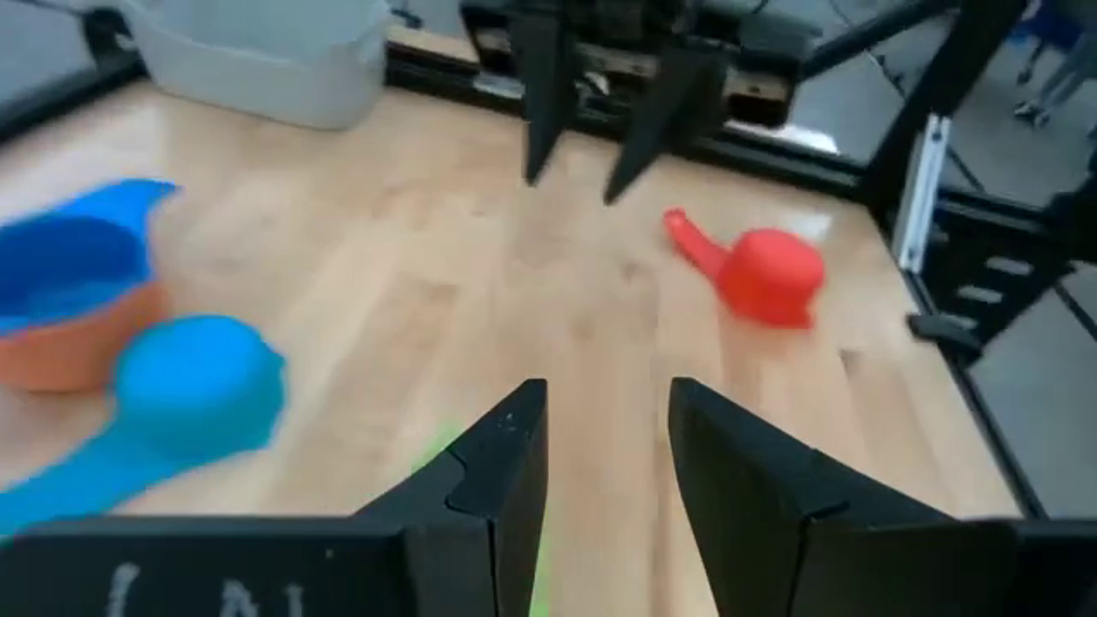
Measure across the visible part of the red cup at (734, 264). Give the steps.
Physical size ≈ 11.5 cm
Edge pixels: (676, 246), (817, 291)
Size in pixels = √((817 − 676)² + (291 − 246)²) = 148 px
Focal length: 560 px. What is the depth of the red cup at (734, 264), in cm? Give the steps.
Distance = focal length × physical size ÷ size in pixels = 560 × 11.5 ÷ 148 = 43.5 cm
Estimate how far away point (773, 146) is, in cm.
61.5
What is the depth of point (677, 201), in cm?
52.4
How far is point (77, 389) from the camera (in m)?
0.27
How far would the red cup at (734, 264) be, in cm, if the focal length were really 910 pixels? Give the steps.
Distance = focal length × physical size ÷ size in pixels = 910 × 11.5 ÷ 148 = 70.7 cm
